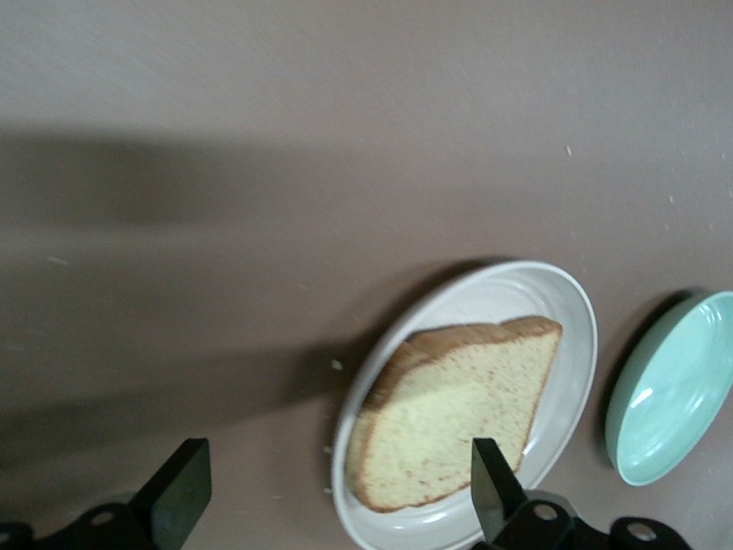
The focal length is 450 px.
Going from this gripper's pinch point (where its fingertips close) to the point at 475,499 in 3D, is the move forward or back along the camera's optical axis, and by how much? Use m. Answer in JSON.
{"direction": "back", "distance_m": 0.021}

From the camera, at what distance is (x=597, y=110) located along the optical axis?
26.7 centimetres

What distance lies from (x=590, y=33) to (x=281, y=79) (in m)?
0.183

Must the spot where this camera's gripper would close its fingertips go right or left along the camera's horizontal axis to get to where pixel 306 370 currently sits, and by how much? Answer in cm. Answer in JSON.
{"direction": "left", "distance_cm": 2.2}

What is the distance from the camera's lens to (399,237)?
224 mm

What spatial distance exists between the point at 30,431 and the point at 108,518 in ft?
0.310

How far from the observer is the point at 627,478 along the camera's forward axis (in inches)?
16.12

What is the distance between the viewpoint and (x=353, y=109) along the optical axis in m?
0.191

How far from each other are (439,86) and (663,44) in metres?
0.179

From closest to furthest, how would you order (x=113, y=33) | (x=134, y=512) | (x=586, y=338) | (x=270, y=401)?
(x=134, y=512) < (x=113, y=33) < (x=270, y=401) < (x=586, y=338)

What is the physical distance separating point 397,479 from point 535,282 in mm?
141

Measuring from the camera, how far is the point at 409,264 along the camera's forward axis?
9.18 inches

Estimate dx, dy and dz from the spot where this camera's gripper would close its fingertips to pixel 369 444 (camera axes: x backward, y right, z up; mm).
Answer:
(-65, 10, -22)

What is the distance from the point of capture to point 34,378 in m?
0.163

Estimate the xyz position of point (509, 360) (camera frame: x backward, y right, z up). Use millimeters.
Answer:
(-260, 81, -47)

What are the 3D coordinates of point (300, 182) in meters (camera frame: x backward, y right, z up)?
(-0.190, -0.030, 0.042)

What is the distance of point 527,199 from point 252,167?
16.3 cm

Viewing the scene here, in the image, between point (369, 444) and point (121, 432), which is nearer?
point (121, 432)

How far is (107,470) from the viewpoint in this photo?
0.616 feet

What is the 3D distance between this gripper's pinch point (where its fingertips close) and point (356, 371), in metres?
0.075

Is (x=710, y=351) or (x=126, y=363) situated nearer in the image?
(x=126, y=363)

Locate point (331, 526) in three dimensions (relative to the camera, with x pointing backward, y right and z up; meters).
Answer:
(-0.268, -0.024, -0.150)

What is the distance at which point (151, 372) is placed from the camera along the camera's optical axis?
0.184 meters

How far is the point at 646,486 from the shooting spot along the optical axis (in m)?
0.513

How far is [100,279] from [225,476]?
0.379 ft

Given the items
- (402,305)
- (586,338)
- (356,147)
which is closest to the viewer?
(356,147)

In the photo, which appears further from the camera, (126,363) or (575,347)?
(575,347)
